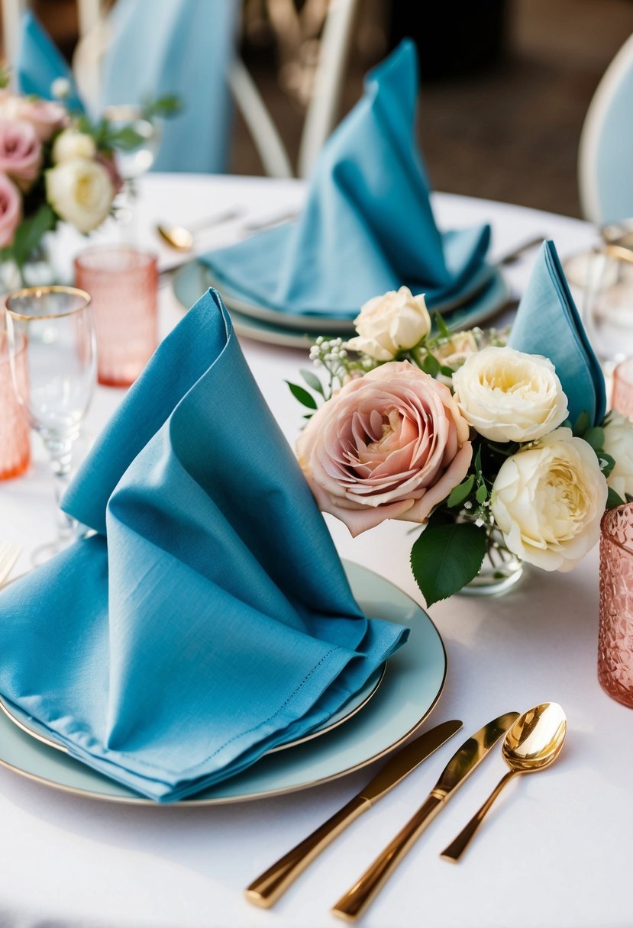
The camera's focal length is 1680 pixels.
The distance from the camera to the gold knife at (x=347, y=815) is 89.8 cm.
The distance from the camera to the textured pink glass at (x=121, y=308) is 132.8 cm.
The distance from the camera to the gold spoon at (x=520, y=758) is 93.7 cm.
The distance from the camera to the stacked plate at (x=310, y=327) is 136.8 cm.
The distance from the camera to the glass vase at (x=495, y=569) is 109.2 cm.
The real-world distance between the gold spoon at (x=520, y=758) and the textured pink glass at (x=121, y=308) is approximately 55.4 cm.
